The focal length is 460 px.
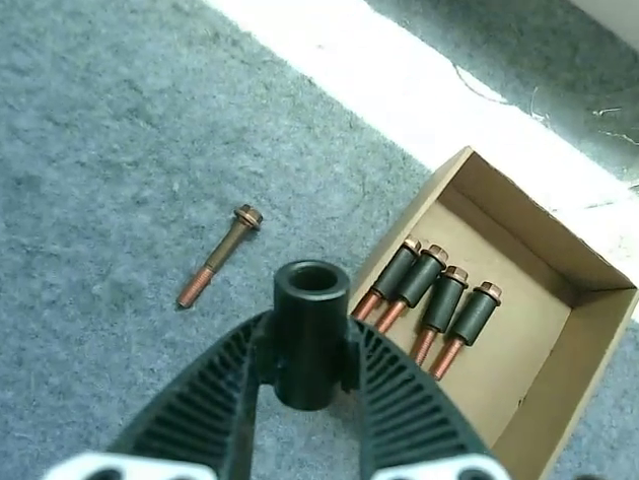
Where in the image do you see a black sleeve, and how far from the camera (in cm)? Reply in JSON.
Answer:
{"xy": [306, 303], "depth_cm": 10.4}

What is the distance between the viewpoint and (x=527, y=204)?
11.81 inches

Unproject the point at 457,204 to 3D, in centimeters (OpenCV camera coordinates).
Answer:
(10.3, -2.6, 33.7)

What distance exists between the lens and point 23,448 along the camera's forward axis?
261mm

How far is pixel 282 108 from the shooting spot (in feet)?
1.075

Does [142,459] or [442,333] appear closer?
[142,459]

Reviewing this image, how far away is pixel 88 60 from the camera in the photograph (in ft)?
1.013

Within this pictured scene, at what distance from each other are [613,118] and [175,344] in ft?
1.260

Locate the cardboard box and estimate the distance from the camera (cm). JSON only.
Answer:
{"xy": [519, 344], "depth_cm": 32.5}

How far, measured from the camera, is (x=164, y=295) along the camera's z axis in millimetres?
290

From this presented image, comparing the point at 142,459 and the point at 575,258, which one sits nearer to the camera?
the point at 142,459

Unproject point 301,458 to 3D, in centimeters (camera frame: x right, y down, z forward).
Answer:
(-1.1, 13.6, 28.6)

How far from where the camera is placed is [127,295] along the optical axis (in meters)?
0.285

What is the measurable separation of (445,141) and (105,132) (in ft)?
0.784

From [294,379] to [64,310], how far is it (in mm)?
219

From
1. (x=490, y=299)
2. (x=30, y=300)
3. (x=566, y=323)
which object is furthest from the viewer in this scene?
(x=566, y=323)

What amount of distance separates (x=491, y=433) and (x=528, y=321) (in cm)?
8.4

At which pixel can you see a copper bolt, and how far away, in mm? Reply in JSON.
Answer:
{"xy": [218, 257], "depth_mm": 292}

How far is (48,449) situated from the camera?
0.861 feet

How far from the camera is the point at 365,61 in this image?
34.8cm
